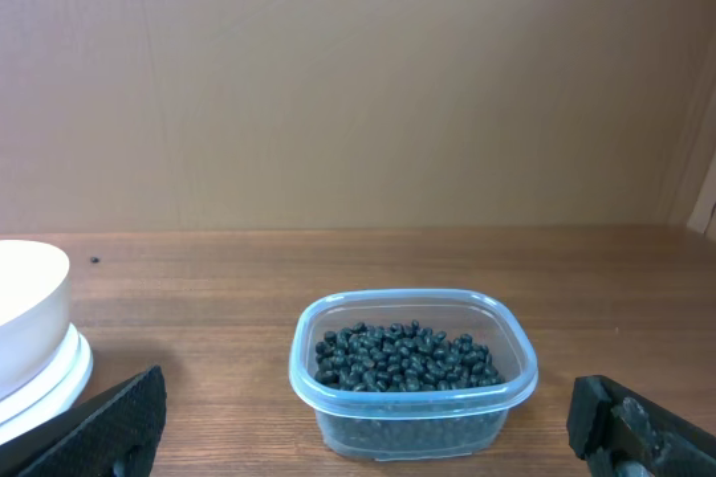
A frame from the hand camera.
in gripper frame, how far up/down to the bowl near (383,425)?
Move the gripper 0.14 m down.
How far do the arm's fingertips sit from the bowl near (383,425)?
I'd put it at 0.18 m.
